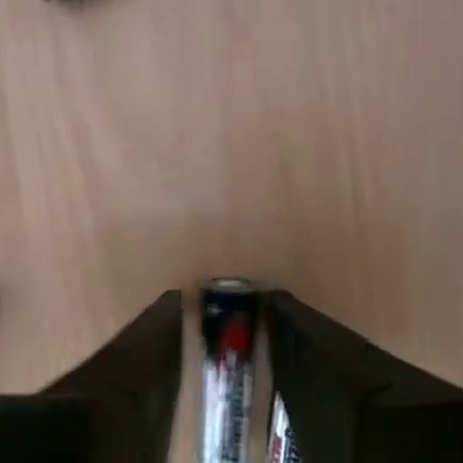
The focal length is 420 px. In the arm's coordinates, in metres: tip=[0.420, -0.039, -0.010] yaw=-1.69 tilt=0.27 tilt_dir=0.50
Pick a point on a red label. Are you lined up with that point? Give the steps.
Red label: at (229, 342)
Going straight down, the gripper lands at: (233, 308)
Offset right in the picture ≈ -0.001 m
Offset up in the picture ≈ -0.004 m
Picture right, in the arm's axes = (cos(yaw), sin(yaw)) = (cos(-1.69), sin(-1.69)) = (-0.119, -0.993)
Picture up, in the arm's axes = (-sin(yaw), cos(yaw)) = (0.993, -0.119)
Move = offset right × picture right + offset up × picture up = -0.001 × (-0.119, -0.993) + (-0.004) × (0.993, -0.119) = (-0.004, 0.001) m
Goal = tip + move = (0.420, -0.039) + (-0.004, 0.001) = (0.416, -0.038) m
Length of the move = √((-0.004)² + 0.001²) = 0.004 m
Lined up (within 0.02 m)? 0.004 < 0.02, so yes
